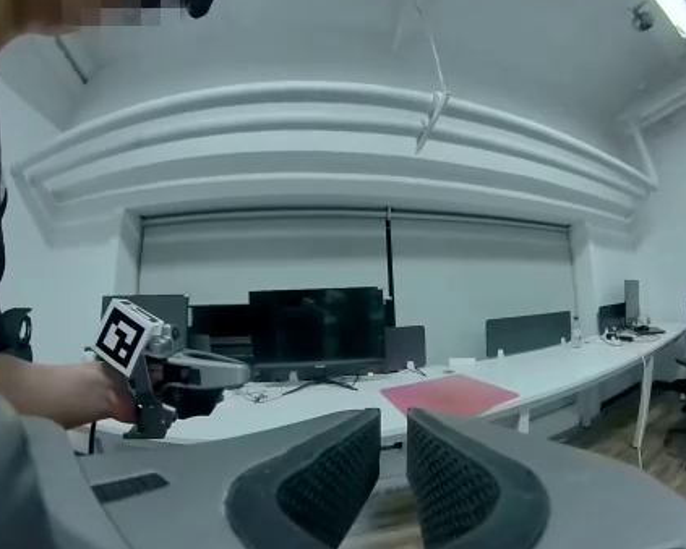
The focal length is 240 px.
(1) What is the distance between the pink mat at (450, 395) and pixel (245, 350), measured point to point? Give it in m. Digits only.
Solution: 1.04
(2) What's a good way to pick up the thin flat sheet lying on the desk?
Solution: Pinch it by one edge and lift gently.
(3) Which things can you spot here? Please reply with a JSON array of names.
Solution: ["monitor", "desk", "mat", "window blinds", "ceiling pipes", "desk dividers", "bottle", "cables", "gripper jaws", "hand-held device with a square marker", "person's arm"]
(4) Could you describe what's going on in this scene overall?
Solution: This is an office-like room with a long white desk running along a wall of closed blinds, with thick pipes overhead. A dark monitor and a pinkish-red mat sit on the desk, and the gripper's jaws are in the foreground. At the left, a person's hand is by a device with a black-and-white square marker on it.
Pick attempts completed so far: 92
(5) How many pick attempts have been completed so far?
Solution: So far, 92 pick attempts have been completed.
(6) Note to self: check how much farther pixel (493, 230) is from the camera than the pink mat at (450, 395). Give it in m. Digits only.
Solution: 0.82
